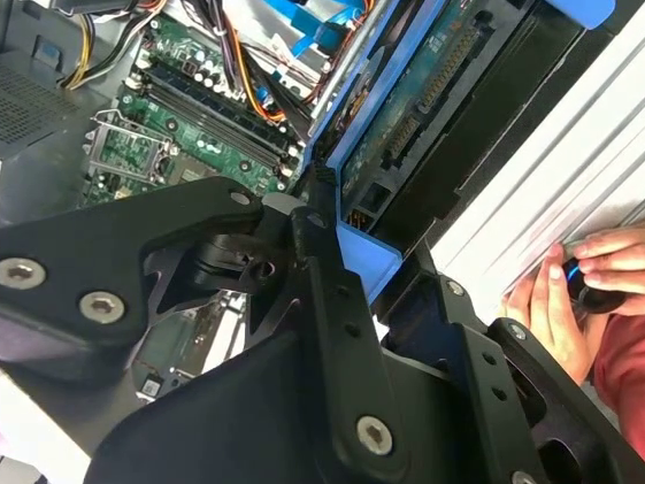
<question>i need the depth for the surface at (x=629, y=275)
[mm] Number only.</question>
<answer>413</answer>
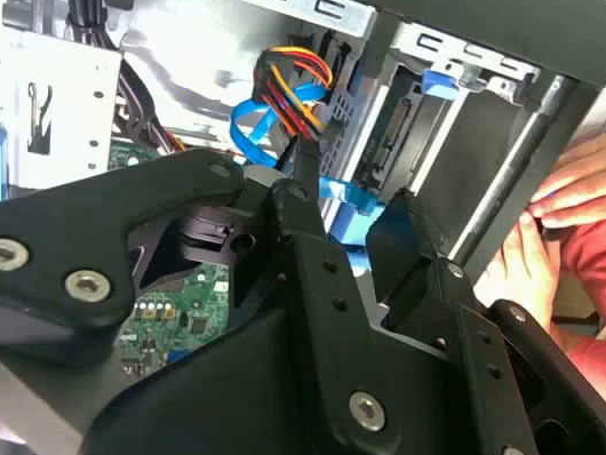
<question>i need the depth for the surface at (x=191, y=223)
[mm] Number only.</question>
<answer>109</answer>
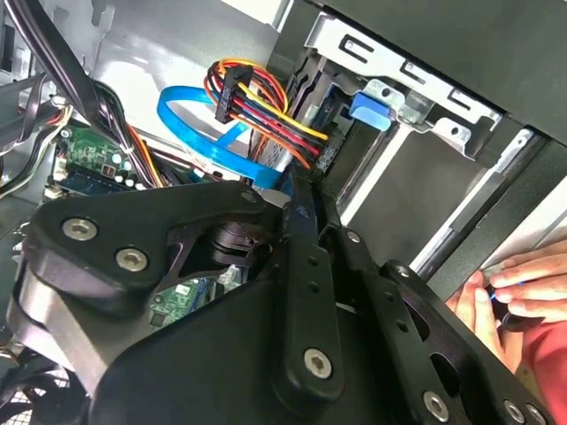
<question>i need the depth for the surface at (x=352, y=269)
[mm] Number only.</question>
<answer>106</answer>
